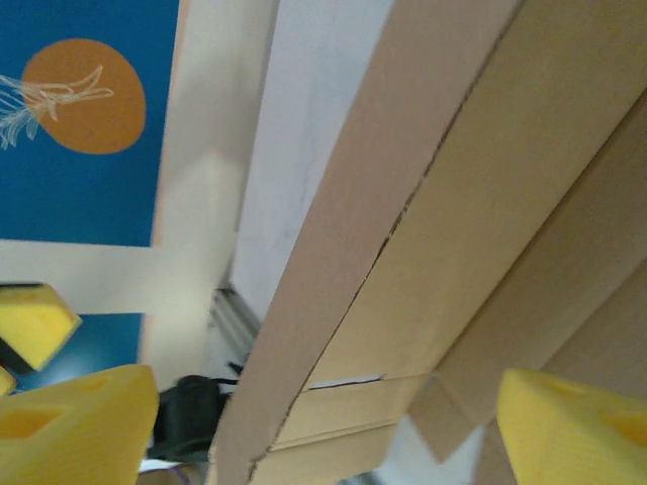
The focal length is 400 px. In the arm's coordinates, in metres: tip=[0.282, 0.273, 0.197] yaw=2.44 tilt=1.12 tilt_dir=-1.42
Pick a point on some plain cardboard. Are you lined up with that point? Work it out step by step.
Plain cardboard: at (589, 247)
Spot straight below the gripper: (641, 346)
Gap right in the picture ≈ -0.017 m
Gap up in the picture ≈ 0.051 m
Picture right, in the arm's axes = (cos(yaw), sin(yaw)) = (cos(2.44), sin(2.44)) = (-0.764, 0.645)
Picture up, in the arm's axes = (-sin(yaw), cos(yaw)) = (-0.645, -0.764)
Move = gap right * picture right + gap up * picture up = -0.017 * (-0.764, 0.645) + 0.051 * (-0.645, -0.764) = (-0.020, -0.050) m
New position = tip + move = (0.282, 0.273) + (-0.020, -0.050) = (0.262, 0.223) m
Length of the move = sqrt((-0.020)^2 + (-0.050)^2) = 0.054 m
Lined up (within 0.02 m)? 0.054 >= 0.02, so no
